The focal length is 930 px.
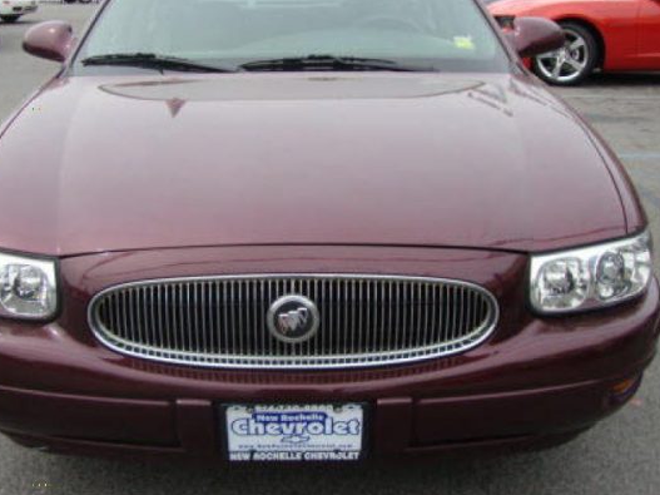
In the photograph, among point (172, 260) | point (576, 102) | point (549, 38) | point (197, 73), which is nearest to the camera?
point (172, 260)

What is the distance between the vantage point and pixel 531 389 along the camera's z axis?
227 cm

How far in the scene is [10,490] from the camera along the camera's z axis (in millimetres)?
2731

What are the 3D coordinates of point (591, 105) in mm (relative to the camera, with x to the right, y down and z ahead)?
(2710, -1469, 9753)

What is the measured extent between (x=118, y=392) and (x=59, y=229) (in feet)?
1.42

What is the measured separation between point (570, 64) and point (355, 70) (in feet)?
27.2

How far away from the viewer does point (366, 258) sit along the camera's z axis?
87.0 inches

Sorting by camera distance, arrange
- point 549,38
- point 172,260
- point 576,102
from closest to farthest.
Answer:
point 172,260
point 549,38
point 576,102

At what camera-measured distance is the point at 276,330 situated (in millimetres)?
2199

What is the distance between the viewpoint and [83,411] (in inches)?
87.8

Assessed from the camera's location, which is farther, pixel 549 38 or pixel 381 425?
pixel 549 38

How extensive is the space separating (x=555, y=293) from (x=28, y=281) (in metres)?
1.30

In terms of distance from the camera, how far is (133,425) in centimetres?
224

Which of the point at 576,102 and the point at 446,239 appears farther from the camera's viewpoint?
the point at 576,102

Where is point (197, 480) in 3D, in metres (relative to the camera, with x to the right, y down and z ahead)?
(-0.40, 0.70, 2.80)

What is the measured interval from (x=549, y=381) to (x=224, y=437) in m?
0.80

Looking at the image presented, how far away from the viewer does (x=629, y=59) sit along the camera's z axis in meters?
11.0

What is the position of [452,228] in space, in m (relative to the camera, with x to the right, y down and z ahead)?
(0.30, -0.05, 2.30)

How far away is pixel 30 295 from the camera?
227 centimetres

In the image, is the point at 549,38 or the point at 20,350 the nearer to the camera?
the point at 20,350

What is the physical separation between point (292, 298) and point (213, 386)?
0.92ft

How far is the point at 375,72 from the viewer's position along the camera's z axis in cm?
341

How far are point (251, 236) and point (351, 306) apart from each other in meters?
0.29
